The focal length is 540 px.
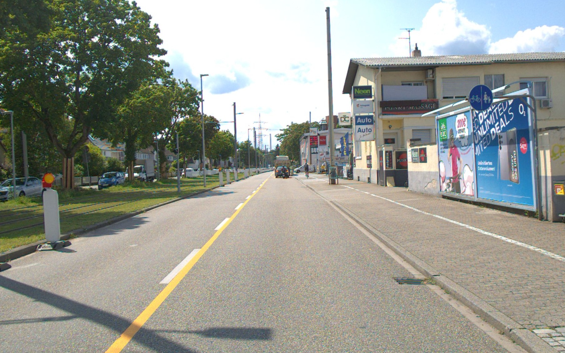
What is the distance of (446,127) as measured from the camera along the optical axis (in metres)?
19.3

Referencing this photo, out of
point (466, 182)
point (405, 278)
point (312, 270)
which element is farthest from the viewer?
point (466, 182)

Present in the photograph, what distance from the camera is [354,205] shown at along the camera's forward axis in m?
19.1

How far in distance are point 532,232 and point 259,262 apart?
550cm

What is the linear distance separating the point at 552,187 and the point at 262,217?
7.94 metres

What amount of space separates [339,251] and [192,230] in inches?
184

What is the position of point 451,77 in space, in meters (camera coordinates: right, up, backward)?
(10.78, 6.00, -34.06)

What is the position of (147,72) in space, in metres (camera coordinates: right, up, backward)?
(-9.31, 6.83, -37.52)

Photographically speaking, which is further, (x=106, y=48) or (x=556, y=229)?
(x=106, y=48)

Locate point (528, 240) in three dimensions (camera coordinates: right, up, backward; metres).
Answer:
(4.45, -1.10, -9.66)

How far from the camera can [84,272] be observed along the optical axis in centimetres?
838

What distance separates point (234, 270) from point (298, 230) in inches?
193

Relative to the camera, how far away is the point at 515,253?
857 cm

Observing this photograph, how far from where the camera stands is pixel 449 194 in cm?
1924

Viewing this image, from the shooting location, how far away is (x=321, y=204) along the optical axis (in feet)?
69.5

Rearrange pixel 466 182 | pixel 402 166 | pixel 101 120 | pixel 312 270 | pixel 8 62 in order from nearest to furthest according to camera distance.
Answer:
pixel 312 270, pixel 466 182, pixel 402 166, pixel 8 62, pixel 101 120

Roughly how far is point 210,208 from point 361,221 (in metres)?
7.30

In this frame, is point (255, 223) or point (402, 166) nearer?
point (255, 223)

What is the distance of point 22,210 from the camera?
79.0 feet

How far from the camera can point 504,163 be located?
14.5m

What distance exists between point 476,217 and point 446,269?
6.22 m

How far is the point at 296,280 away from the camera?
7.32 m

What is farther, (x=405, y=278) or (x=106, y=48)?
(x=106, y=48)
